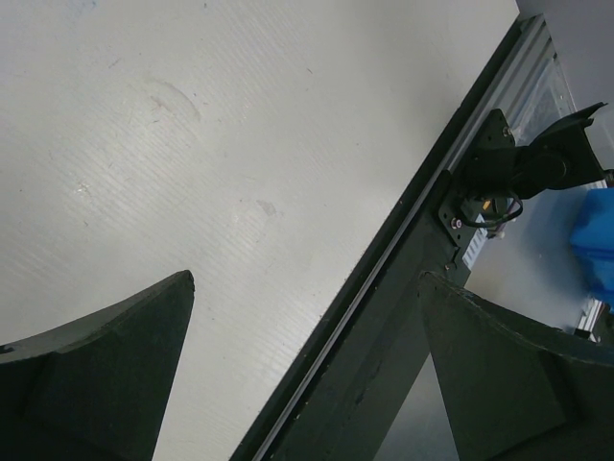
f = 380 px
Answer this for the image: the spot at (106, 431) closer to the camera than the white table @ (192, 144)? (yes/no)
yes
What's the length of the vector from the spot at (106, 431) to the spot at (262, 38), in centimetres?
30.6
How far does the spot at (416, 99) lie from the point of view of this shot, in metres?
0.425
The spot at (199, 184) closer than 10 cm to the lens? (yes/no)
no
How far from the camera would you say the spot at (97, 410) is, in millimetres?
83
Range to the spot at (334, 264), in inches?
14.6
